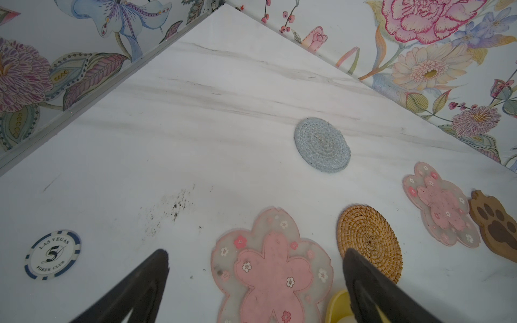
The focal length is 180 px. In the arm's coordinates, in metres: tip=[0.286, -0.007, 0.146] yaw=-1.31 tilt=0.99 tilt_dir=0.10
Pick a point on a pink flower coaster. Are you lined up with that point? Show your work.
Pink flower coaster: at (271, 269)
Where the gripper would land if lowered vertically: (224, 263)
Offset right in the picture ≈ 0.057 m
Offset up in the picture ≈ -0.007 m
Picture right, in the arm's axes = (cos(yaw), sin(yaw)) = (cos(-1.31), sin(-1.31)) = (0.258, -0.966)
Picture up, in the arm's axes = (-sin(yaw), cos(yaw)) = (0.966, 0.258)
Move = offset right × picture right + offset up × picture up = 0.057 × (0.258, -0.966) + (-0.007) × (0.966, 0.258) = (0.008, -0.057) m
New position = tip + move = (0.286, -0.007) + (0.008, -0.057) = (0.294, -0.064) m
Length of the move = √(0.008² + (-0.057)²) = 0.058 m
Lined up (within 0.02 m)? 0.058 ≥ 0.02, so no
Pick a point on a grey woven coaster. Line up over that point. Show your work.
Grey woven coaster: at (322, 146)
Where the gripper would land if lowered vertically: (224, 263)
Offset right in the picture ≈ 0.161 m
Offset up in the picture ≈ 0.173 m
Picture right, in the arm's axes = (cos(yaw), sin(yaw)) = (cos(-1.31), sin(-1.31)) = (0.258, -0.966)
Picture up, in the arm's axes = (-sin(yaw), cos(yaw)) = (0.966, 0.258)
Move = offset right × picture right + offset up × picture up = 0.161 × (0.258, -0.966) + 0.173 × (0.966, 0.258) = (0.209, -0.111) m
New position = tip + move = (0.286, -0.007) + (0.209, -0.111) = (0.495, -0.118) m
Length of the move = √(0.209² + (-0.111)²) = 0.237 m
Lined up before the move (within 0.02 m)? 0.237 ≥ 0.02, so no
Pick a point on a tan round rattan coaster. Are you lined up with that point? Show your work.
Tan round rattan coaster: at (365, 232)
Where the gripper would land if lowered vertically: (224, 263)
Offset right in the picture ≈ 0.207 m
Offset up in the picture ≈ 0.037 m
Picture right, in the arm's axes = (cos(yaw), sin(yaw)) = (cos(-1.31), sin(-1.31)) = (0.258, -0.966)
Picture up, in the arm's axes = (-sin(yaw), cos(yaw)) = (0.966, 0.258)
Move = offset right × picture right + offset up × picture up = 0.207 × (0.258, -0.966) + 0.037 × (0.966, 0.258) = (0.089, -0.190) m
New position = tip + move = (0.286, -0.007) + (0.089, -0.190) = (0.375, -0.197) m
Length of the move = √(0.089² + (-0.190)²) = 0.210 m
Lined up (within 0.02 m)? 0.210 ≥ 0.02, so no
